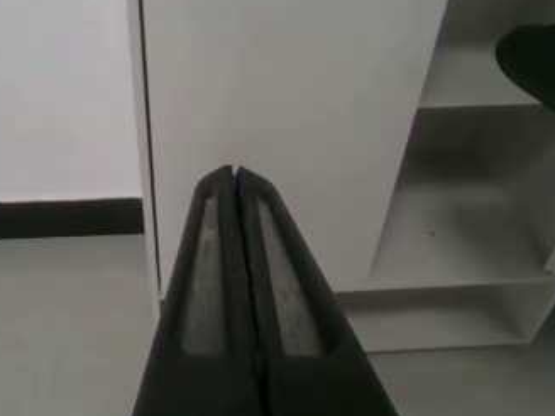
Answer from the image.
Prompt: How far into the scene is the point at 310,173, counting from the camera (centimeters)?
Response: 44.4

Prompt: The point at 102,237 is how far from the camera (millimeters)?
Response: 681

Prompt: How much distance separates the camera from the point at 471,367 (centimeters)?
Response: 64.4

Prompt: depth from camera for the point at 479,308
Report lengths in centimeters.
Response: 68.1

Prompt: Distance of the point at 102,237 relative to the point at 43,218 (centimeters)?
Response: 7.8

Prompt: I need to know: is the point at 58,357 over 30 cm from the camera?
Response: Yes.

